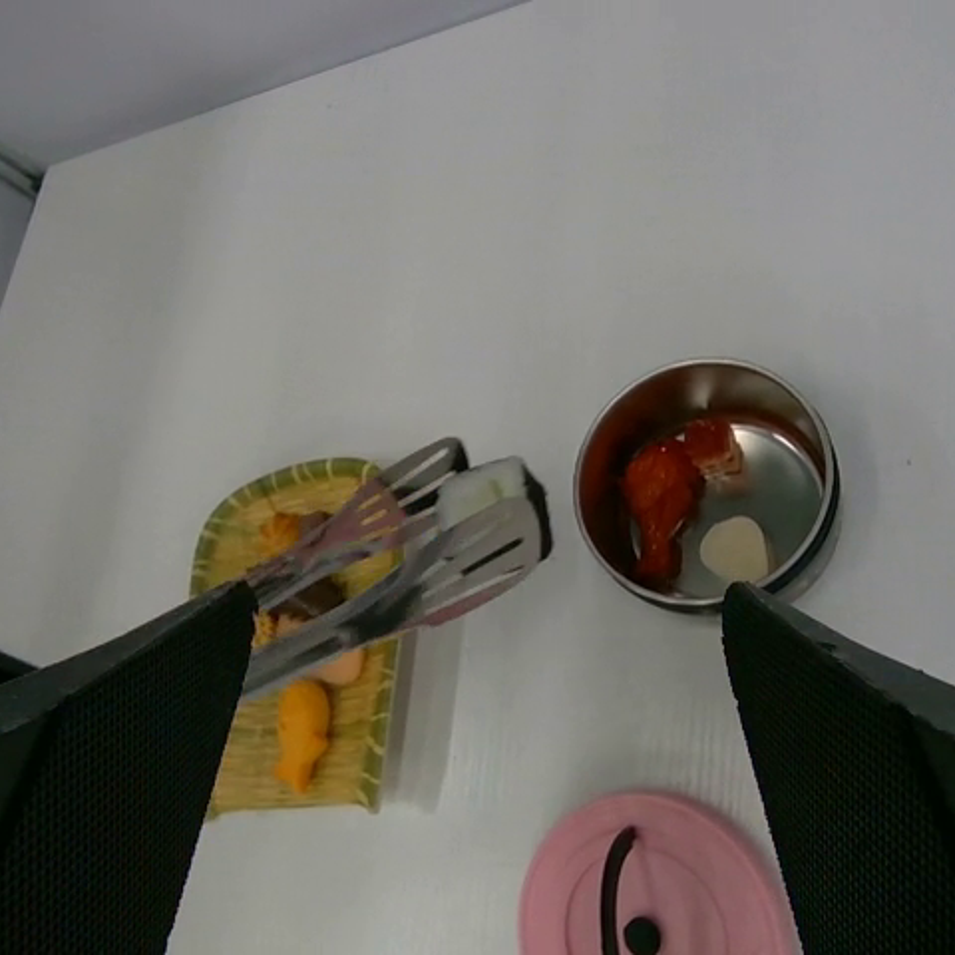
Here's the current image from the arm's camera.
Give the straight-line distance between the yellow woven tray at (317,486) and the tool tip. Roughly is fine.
About 38 centimeters from the yellow woven tray at (317,486).
